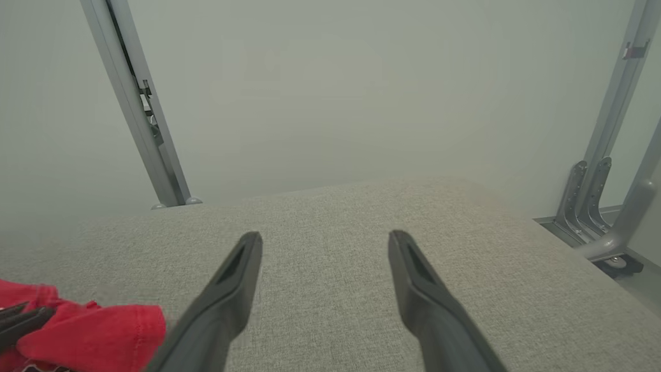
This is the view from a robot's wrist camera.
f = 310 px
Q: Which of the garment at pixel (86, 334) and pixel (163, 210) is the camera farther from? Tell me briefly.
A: pixel (163, 210)
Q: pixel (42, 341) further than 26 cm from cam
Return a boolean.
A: False
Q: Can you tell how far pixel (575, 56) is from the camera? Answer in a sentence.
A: It's 68.3 cm away.
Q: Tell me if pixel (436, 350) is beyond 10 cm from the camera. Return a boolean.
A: False
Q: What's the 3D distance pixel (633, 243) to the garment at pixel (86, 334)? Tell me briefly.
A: ~94.4 cm
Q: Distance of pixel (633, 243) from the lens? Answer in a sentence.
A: I'd estimate 67.0 cm.
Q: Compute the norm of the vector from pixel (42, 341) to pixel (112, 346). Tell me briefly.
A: Looks like 3.7 cm.
